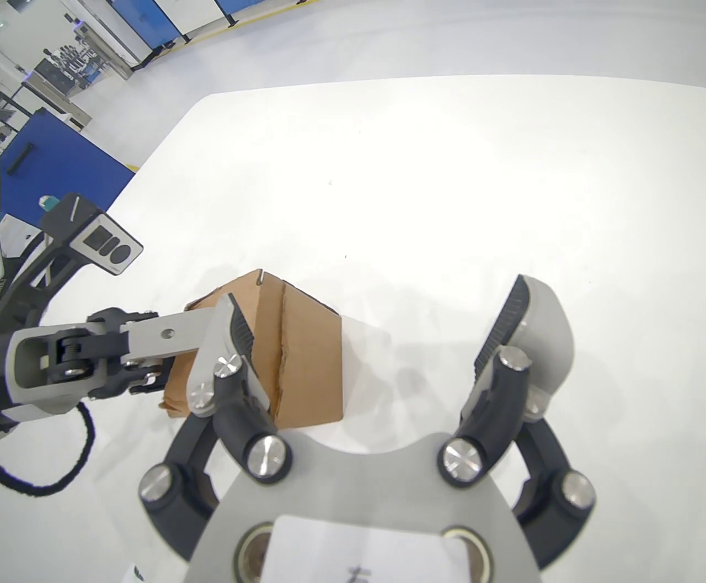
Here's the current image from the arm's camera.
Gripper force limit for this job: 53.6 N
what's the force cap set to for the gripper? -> The gripper force is capped at 53.6 N.
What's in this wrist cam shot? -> An open two-finger gripper is over a white table, with a brown cardboard box and a second robot gripper on the left.
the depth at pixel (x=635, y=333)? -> 16.0 cm
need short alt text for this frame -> Robot grippers near a cardboard box
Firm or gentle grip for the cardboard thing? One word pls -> Gentle
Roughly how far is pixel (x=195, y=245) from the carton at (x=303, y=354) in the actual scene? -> 28.1 cm
